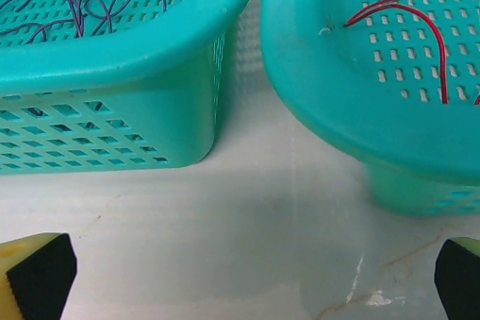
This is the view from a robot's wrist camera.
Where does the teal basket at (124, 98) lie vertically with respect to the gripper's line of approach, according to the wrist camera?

Up 0.029 m

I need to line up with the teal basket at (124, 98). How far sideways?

Left 0.039 m

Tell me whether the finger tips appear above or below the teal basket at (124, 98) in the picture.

Below

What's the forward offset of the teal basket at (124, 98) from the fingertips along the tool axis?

Around 0.033 m

